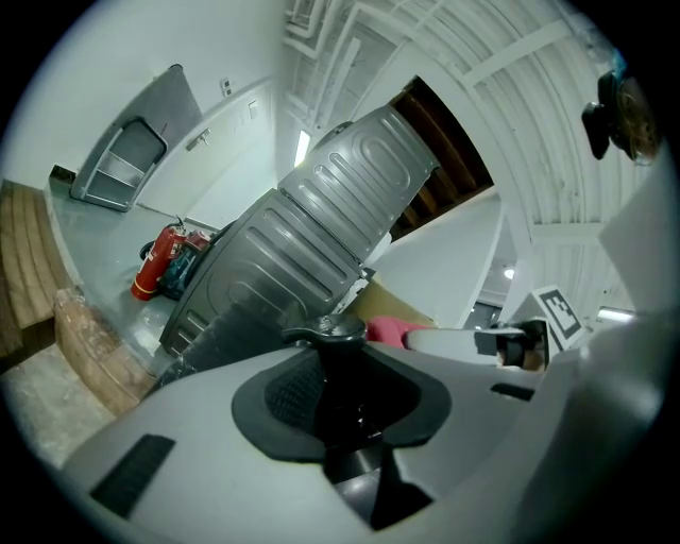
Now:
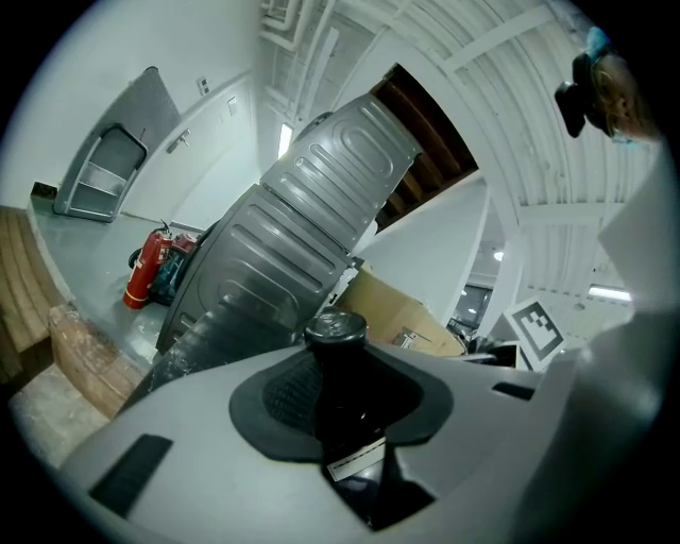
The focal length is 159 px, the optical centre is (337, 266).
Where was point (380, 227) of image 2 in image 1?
[393, 239]
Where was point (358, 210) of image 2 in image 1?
[373, 221]
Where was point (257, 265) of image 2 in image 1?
[268, 268]
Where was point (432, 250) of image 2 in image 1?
[444, 264]
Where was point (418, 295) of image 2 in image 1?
[427, 311]
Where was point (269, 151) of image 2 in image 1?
[286, 156]
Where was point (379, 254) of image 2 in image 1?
[389, 265]
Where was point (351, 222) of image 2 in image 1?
[365, 232]
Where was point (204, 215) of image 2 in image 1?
[219, 213]
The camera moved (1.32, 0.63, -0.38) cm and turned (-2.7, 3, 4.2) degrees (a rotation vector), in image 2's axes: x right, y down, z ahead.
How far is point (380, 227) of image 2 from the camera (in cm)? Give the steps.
Match in image 1: (393, 239)
Lens distortion: small
Without the rotation = (393, 239) rotated by (2.7, -3, -4.2) degrees = (382, 228)
Parallax in x = 382 - 380 = 2 px, too small to triangulate
Depth by eye ~ 207.7 cm
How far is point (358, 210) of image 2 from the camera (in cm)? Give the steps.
Match in image 1: (373, 221)
Lens distortion: small
Without the rotation = (373, 221) rotated by (2.7, -3, -4.2) degrees = (361, 211)
Parallax in x = 361 - 358 = 3 px, too small to triangulate
Depth by eye ~ 67.6 cm
